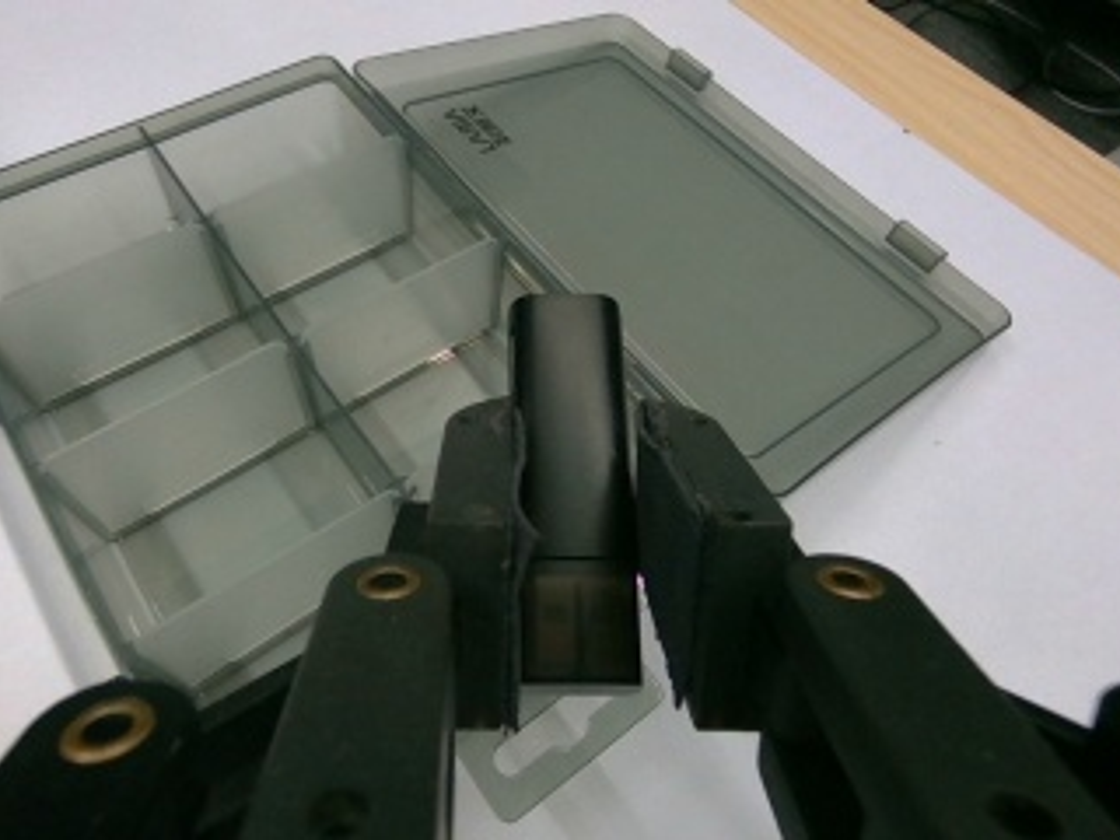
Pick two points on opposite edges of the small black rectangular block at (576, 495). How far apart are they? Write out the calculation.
Physical size ~ 4.8 cm
Opposite edges: (571, 294), (581, 683)
Size in pixels = sqrt((581 - 571)**2 + (683 - 294)**2) = 389 px
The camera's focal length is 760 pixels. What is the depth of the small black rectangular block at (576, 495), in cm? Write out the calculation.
Depth = focal length * physical size / size in pixels = 760 * 4.8 / 389 = 9.4 cm
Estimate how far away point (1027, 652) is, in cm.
20.3
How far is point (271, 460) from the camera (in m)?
0.214
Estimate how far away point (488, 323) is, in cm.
23.7
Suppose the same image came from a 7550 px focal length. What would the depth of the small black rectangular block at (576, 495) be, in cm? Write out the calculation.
Depth = focal length * physical size / size in pixels = 7550 * 4.8 / 389 = 93.2 cm
